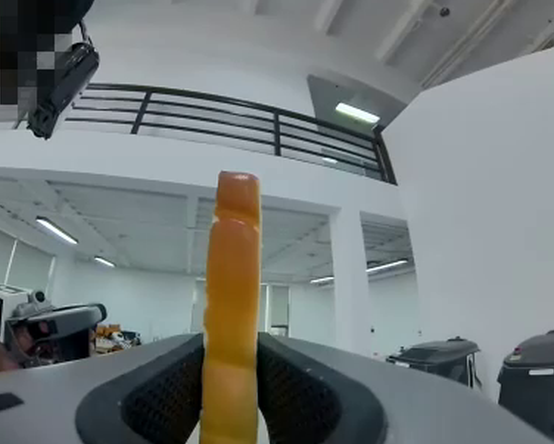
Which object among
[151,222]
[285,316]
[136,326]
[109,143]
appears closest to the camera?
[109,143]

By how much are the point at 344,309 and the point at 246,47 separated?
3.60m

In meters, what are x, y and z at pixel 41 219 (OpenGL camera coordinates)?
(-3.041, 0.052, -1.937)

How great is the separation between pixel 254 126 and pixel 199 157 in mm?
876

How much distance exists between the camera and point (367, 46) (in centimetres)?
401.4

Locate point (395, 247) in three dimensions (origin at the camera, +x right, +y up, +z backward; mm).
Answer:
(2144, -438, -3909)

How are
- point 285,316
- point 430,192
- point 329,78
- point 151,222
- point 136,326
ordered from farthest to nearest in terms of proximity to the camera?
point 285,316 > point 136,326 > point 329,78 > point 151,222 > point 430,192

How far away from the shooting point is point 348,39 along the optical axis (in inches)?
153.83

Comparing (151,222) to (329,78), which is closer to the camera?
(151,222)

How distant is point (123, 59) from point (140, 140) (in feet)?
6.40

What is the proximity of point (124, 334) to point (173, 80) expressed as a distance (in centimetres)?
614.7

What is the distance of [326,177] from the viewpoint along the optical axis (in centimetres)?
222.2

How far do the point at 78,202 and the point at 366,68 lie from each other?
207.85 inches

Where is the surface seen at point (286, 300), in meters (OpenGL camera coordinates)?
(0.364, -2.587, -7.247)

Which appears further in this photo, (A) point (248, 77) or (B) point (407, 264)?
(B) point (407, 264)

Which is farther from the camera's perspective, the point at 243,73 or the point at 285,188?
the point at 243,73

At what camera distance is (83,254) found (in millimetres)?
4483

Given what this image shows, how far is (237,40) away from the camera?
282.3 centimetres

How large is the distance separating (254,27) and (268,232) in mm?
3509

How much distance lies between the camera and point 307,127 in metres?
2.71

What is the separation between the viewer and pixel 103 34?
221.9 cm

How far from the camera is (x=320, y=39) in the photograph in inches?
144.95

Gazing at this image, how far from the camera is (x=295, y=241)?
3.68 metres
